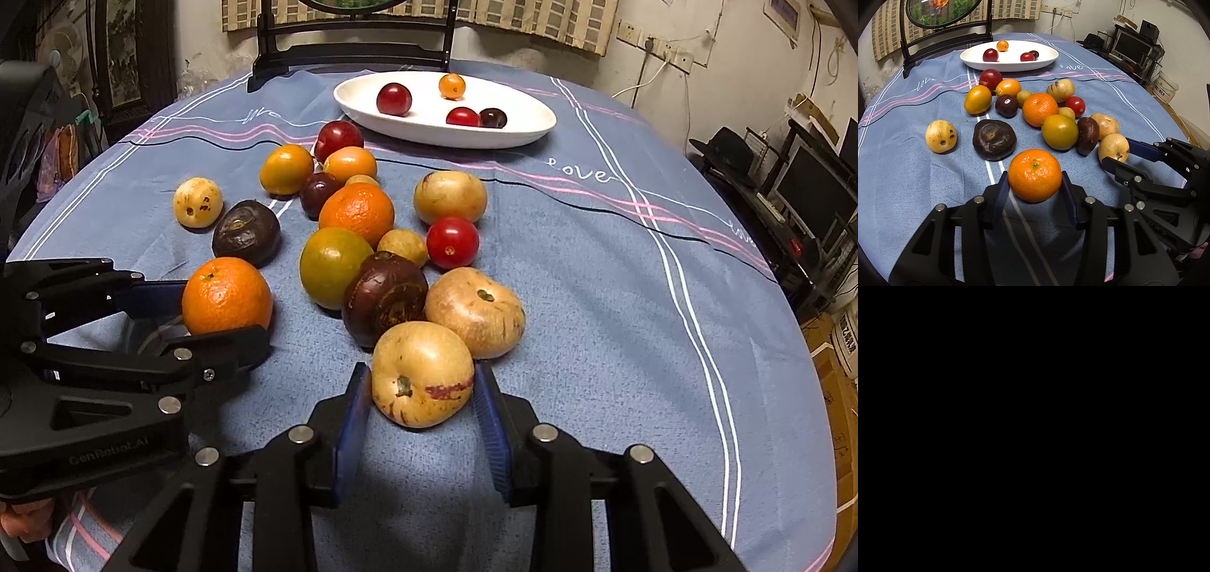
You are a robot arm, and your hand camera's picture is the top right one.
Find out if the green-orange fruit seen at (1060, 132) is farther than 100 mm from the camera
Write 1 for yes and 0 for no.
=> 1
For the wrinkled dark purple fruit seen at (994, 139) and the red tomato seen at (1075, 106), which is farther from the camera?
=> The red tomato is the more distant one.
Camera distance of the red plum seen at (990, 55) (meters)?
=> The camera is 0.249 m from the red plum seen at (990, 55).
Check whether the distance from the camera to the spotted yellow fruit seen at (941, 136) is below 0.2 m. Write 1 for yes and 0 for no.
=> 1
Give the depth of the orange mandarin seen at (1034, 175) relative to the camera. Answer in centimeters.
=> The orange mandarin seen at (1034, 175) sits about 9.5 cm away.
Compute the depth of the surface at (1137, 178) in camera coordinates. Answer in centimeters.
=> Close to 8.7 cm.
